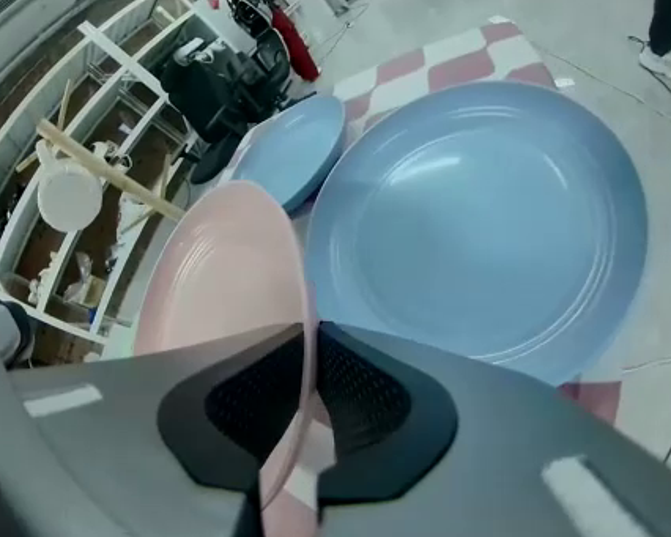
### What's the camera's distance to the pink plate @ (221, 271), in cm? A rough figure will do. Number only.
16

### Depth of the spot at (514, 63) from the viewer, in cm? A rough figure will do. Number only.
17

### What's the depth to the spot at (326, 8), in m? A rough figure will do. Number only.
2.54

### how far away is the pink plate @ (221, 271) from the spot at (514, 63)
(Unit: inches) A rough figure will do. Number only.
14

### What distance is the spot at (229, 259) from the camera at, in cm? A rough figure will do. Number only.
16

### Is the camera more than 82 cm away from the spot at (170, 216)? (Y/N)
N

